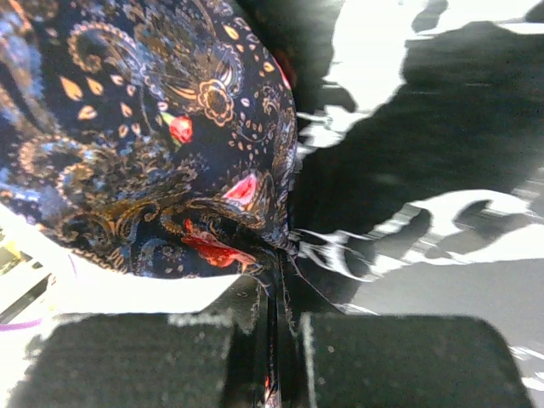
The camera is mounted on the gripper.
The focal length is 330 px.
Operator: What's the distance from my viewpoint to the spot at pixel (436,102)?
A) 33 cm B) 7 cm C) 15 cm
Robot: B)
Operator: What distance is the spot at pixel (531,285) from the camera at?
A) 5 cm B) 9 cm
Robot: B)
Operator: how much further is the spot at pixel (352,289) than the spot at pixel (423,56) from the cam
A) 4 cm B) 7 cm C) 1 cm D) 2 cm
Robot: B)
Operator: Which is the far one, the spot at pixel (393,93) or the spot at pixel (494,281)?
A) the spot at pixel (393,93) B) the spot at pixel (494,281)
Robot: B)
